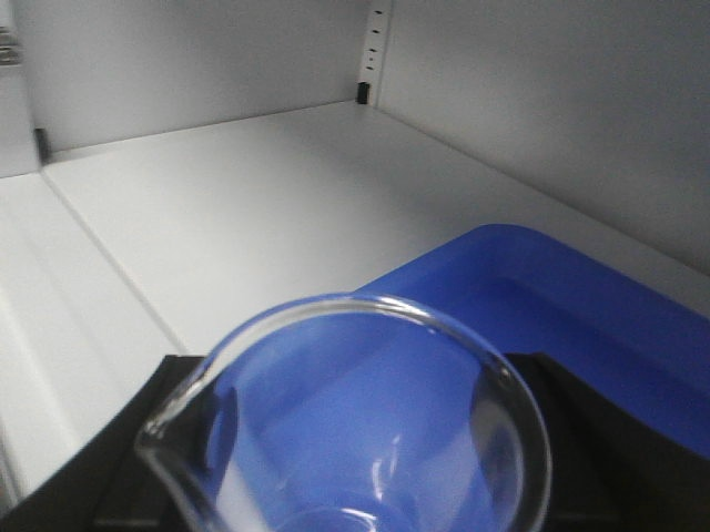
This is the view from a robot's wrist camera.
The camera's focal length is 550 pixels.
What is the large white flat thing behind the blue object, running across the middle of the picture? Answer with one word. Shelf
Guess how far the blue tray at (599,321) is from the lens. around 367 millimetres
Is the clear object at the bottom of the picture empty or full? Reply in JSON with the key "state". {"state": "empty"}
Point (118,290) is how far from the camera? around 334 millimetres
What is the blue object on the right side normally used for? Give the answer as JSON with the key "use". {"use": "holding or carrying items"}
Ranking point (689,165) and point (407,82) by distance from the camera, which comes out farther? point (407,82)
